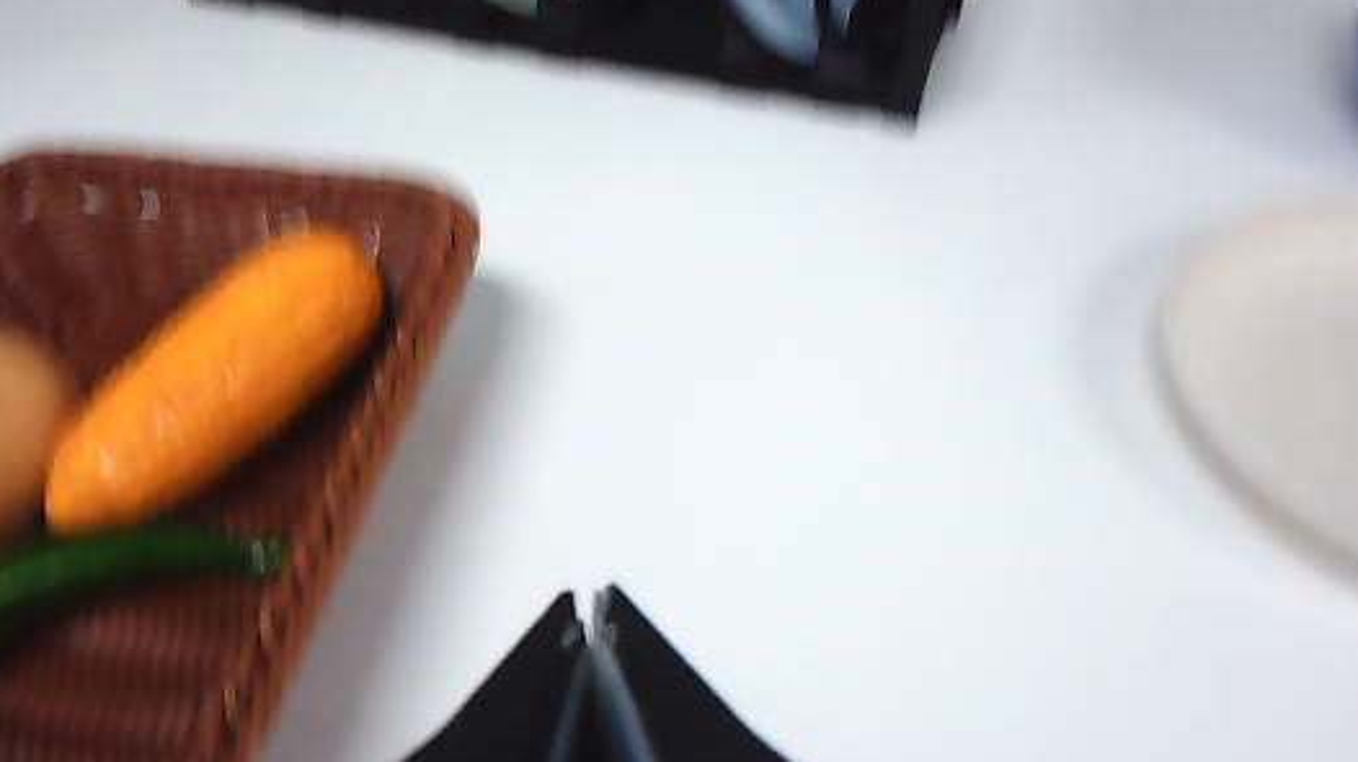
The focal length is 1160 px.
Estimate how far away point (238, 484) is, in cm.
37.3
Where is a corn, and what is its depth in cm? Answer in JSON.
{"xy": [215, 375], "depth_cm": 34.2}
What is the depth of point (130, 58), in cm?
58.5
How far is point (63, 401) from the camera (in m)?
0.339
